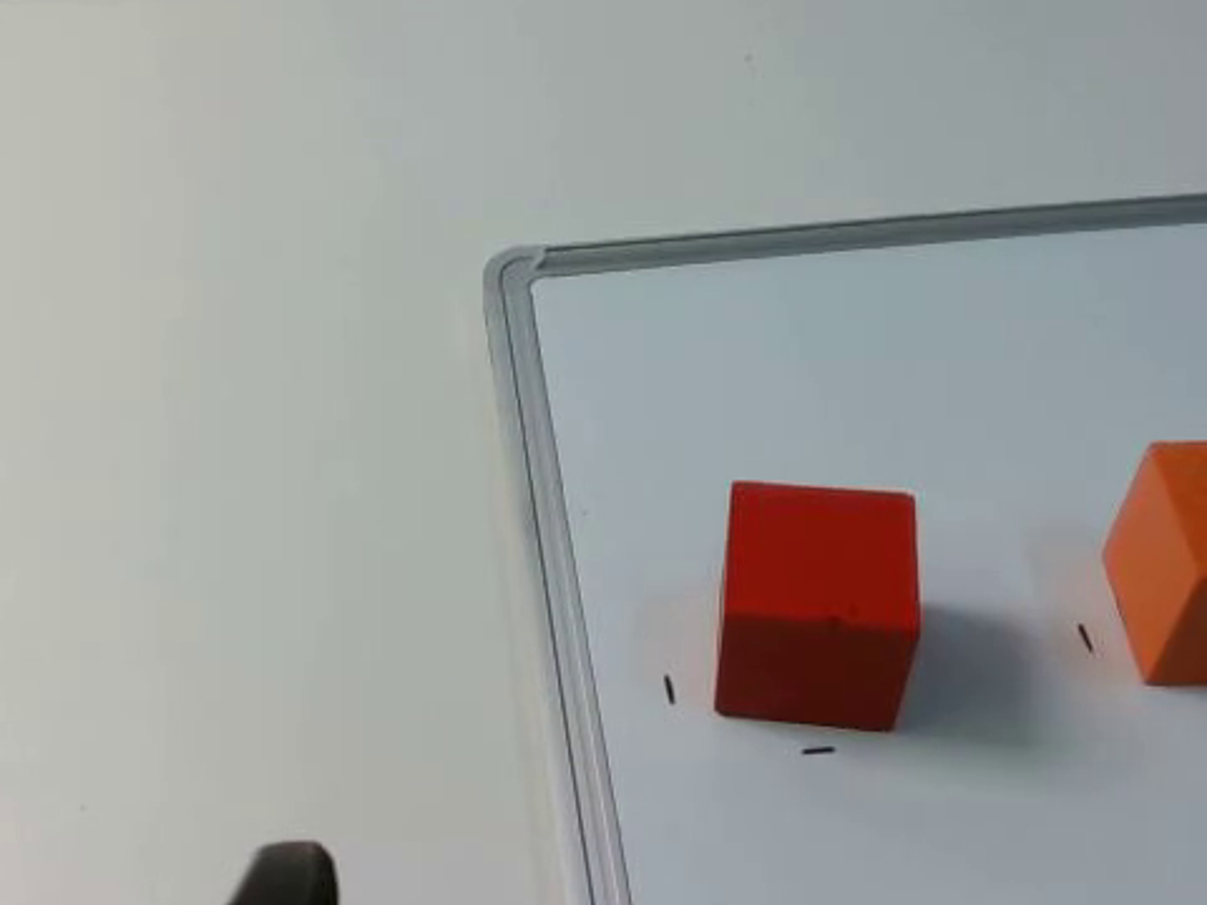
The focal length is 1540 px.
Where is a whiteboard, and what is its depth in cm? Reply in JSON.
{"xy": [951, 896], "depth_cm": 40.9}
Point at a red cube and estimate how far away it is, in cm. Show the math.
Pixel: (818, 592)
Opposite edges: (813, 723), (829, 490)
Size in the image = sqrt((829 - 813)^2 + (723 - 490)^2) = 234 px
Physical size ≈ 6.7 cm
Depth = focal length * physical size / size in the image = 1540 * 6.7 / 234 = 44.1 cm
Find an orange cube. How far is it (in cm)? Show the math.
Pixel: (1152, 554)
Opposite edges: (1155, 443), (1155, 682)
Size in the image = 682 - 443 = 239 px
Physical size ≈ 6.8 cm
Depth = focal length * physical size / size in the image = 1540 * 6.8 / 239 = 43.8 cm
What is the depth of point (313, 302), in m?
0.59
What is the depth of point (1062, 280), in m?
0.57
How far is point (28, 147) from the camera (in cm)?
66.8
